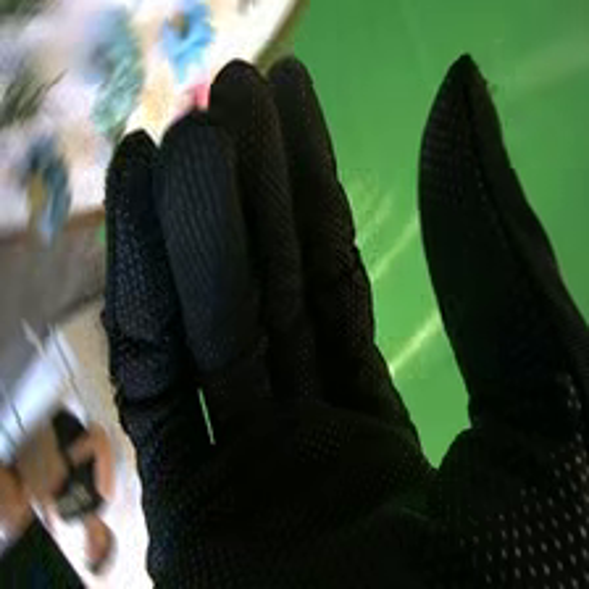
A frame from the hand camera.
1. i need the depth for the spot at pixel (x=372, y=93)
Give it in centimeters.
I'd say 80.3 cm.
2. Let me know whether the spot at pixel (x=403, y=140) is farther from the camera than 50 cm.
Yes.
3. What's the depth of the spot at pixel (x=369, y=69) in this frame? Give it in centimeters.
Roughly 79.7 cm.
